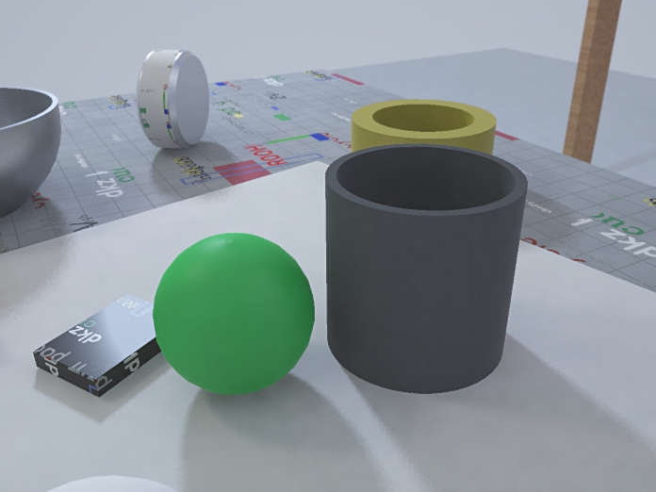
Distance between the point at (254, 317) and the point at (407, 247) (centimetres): 6.3
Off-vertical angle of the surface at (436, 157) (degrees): 0
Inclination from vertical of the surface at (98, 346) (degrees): 90
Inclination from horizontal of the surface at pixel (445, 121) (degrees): 90
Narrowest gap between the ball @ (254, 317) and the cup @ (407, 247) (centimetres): 1.0
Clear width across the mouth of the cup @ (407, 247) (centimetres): 7.5
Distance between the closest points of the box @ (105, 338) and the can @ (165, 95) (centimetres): 23.4
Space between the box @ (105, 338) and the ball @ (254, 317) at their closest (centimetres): 1.6
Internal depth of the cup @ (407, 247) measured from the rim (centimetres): 7.4
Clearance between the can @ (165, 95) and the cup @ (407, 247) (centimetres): 26.5
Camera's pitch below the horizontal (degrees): 27
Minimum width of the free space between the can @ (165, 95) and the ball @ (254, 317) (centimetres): 26.6
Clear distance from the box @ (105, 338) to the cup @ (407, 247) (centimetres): 6.7
